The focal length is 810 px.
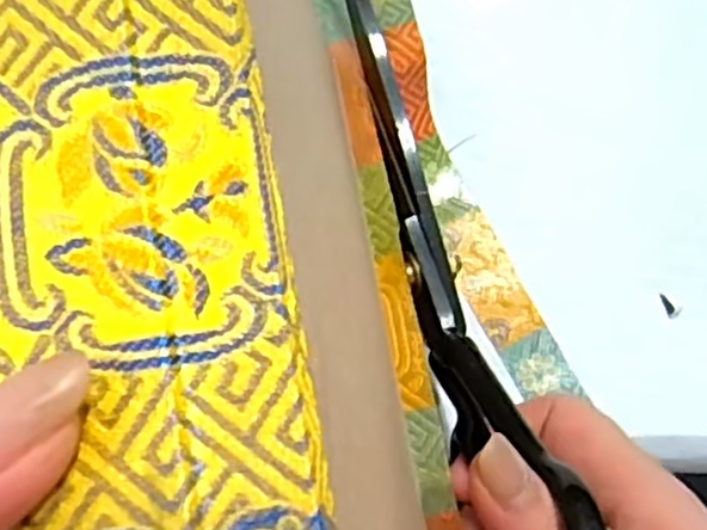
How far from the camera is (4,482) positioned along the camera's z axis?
0.311ft

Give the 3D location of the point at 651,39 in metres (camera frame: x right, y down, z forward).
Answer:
(0.113, -0.085, 0.301)

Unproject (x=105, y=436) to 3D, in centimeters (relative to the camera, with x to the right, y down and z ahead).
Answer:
(-3.1, 2.2, 10.4)

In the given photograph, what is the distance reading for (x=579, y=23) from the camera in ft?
0.997

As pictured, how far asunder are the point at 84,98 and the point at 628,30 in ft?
0.798

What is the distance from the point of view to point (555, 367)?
279 millimetres

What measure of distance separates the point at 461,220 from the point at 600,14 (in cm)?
9.7

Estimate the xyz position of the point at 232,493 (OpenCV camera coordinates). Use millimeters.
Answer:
(-15, 29, 102)

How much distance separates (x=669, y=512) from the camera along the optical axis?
0.664 ft

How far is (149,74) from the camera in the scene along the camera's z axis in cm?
11.6

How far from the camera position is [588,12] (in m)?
0.304

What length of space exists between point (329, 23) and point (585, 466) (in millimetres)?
165

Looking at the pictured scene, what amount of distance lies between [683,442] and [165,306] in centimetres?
22.7

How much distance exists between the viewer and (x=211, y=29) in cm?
11.7

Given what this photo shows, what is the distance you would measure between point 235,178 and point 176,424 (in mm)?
33

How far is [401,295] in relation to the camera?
251mm

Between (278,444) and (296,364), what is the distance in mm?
10

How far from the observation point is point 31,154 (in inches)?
4.50
